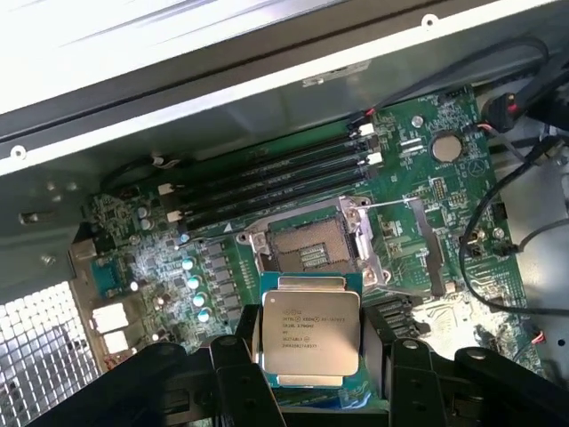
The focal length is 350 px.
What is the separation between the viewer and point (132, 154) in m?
0.201

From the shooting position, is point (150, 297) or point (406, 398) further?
point (150, 297)

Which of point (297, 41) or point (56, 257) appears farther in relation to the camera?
point (56, 257)

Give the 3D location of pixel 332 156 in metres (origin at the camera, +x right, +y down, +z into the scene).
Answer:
(0.035, -0.045, 0.256)

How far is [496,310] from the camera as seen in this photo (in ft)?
0.855

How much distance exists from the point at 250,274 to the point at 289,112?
129 mm

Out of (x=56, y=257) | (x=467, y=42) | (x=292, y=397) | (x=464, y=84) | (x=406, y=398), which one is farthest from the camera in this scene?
(x=292, y=397)

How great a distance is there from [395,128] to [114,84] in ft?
0.664

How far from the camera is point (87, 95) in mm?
112

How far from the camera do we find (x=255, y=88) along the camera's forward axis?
0.363 ft

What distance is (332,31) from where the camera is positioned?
0.107m

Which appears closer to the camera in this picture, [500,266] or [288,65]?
[288,65]

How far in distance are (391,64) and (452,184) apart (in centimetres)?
12.8

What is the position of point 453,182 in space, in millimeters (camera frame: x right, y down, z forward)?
(126, -26, 258)

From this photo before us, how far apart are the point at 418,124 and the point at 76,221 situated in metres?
0.246

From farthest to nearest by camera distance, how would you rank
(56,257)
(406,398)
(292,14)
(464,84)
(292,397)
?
(292,397) → (464,84) → (56,257) → (292,14) → (406,398)

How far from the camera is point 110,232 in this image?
277 mm

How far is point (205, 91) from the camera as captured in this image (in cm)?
11.1

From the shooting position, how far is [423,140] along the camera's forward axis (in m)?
0.257

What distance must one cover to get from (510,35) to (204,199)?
211 mm

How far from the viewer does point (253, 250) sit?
10.38 inches

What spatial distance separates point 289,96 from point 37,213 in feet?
0.496

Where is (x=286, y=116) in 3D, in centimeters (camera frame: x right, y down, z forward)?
(0.2, -6.1, 20.9)
